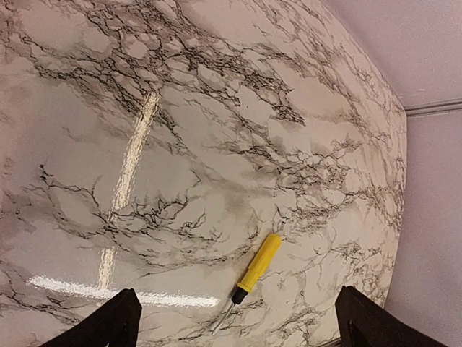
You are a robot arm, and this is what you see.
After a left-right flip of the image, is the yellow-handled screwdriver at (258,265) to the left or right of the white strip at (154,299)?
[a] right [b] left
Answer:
b
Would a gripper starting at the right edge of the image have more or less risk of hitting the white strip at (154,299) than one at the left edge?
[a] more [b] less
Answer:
b
